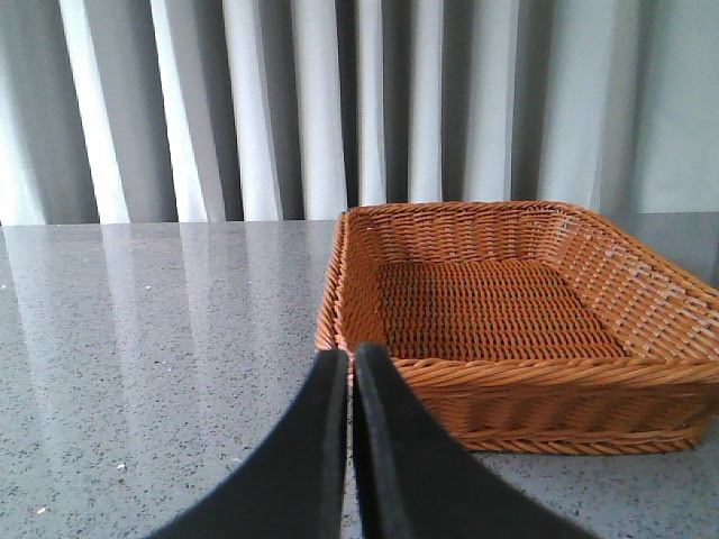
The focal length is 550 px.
Q: I want to know how far the spot at [412, 375] is from the camera. In cm, please.
A: 26.0 cm
Q: distance from camera to the spot at [613, 210]? In cm, please.
A: 79.5 cm
Q: Quick one: depth of the spot at [649, 167]? In cm, please.
A: 77.2 cm
Q: Find the distance between the spot at [289, 436] and the camera. In cm, please.
A: 7.8 cm
Q: which one closer to camera, the spot at [242, 307] or the spot at [548, 61]?
A: the spot at [242, 307]
